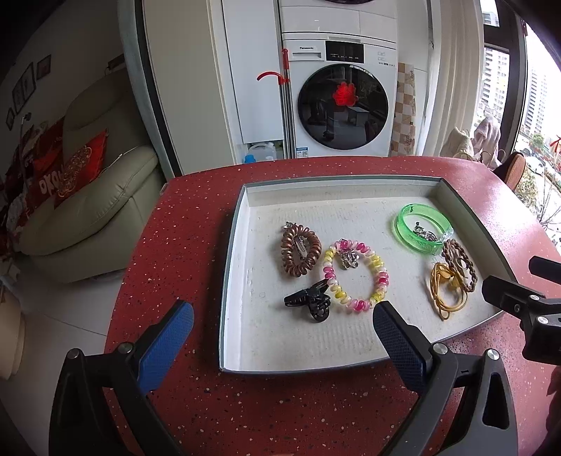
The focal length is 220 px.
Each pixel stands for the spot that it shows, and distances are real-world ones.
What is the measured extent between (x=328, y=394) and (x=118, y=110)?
146.5cm

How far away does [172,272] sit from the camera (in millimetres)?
223

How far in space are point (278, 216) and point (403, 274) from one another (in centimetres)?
15.8

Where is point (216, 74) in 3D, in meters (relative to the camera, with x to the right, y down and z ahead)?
(-0.242, -0.604, 0.592)

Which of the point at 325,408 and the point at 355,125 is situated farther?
the point at 355,125

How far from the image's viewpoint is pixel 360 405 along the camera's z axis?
11.9 centimetres

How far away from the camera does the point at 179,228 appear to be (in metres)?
0.275

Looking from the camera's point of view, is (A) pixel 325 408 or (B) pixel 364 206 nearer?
(A) pixel 325 408

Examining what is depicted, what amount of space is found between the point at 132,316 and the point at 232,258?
0.136 m

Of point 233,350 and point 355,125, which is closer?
point 233,350

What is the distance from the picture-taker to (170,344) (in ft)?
0.262

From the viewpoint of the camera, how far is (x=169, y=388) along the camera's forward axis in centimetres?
13.5

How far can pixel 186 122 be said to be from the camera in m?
0.720

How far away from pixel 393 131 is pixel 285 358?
137.8 cm

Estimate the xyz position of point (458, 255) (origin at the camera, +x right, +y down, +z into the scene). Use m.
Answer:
(0.195, 0.017, 0.181)

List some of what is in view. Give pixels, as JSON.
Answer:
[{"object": "brown coil hair tie", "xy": [301, 251]}, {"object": "pink-and-yellow coil bracelet", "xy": [356, 277]}]

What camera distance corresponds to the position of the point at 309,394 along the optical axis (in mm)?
131

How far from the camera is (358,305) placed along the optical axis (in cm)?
16.4
